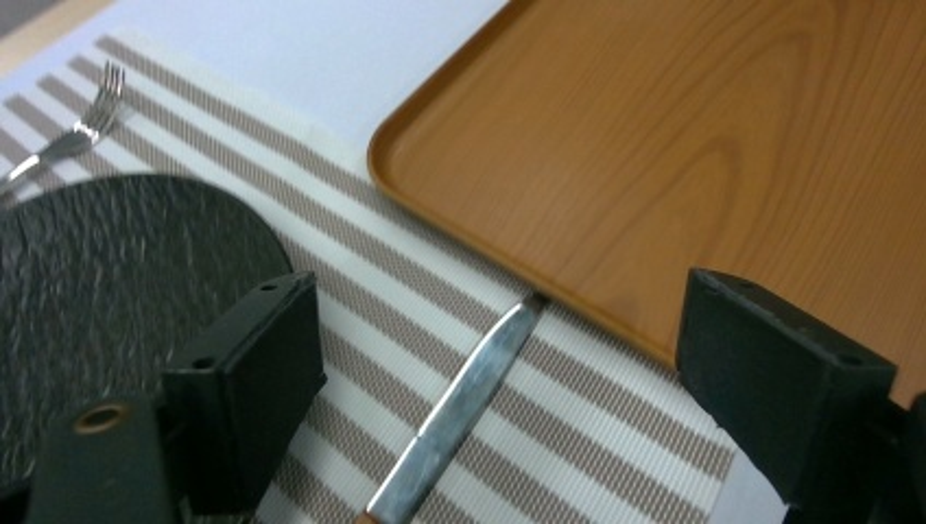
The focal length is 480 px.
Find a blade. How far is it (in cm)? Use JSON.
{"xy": [459, 411], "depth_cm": 18.1}
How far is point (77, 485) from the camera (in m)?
0.045
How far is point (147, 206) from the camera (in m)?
0.230
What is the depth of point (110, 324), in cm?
21.0
